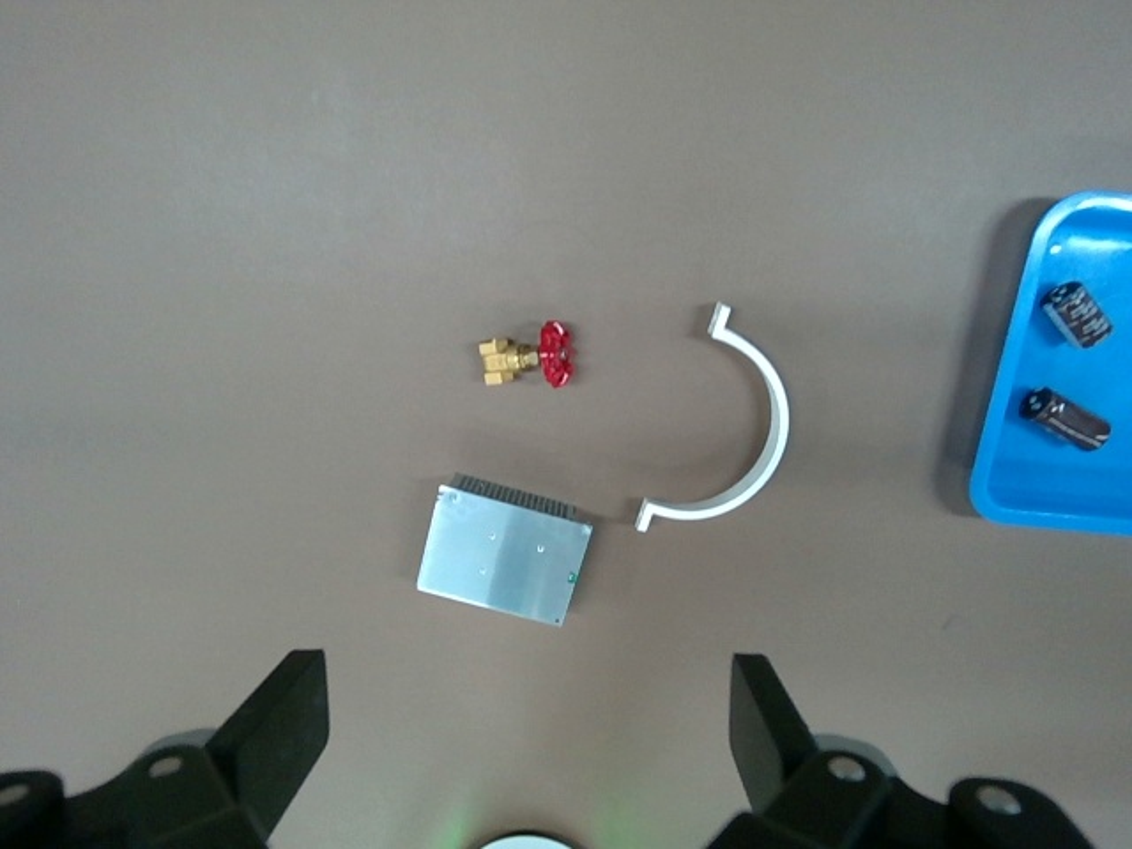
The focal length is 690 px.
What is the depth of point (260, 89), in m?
0.518
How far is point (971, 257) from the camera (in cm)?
54.0
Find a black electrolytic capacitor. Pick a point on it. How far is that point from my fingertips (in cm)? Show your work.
Where the fingertips would meet: pixel (528, 691), depth: about 16.4 cm
Black electrolytic capacitor: pixel (1070, 308), depth: about 52.6 cm
Ahead = object depth - fingertip depth = 52.6 - 16.4 = 36.2 cm
Right of the fingertips: about 39.7 cm
Down from the fingertips: about -15.8 cm
Total distance = sqrt(ahead^2 + right^2 + down^2) = sqrt(36.2^2 + 39.7^2 + (-15.8)^2) = 56.0 cm
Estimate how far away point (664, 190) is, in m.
0.532
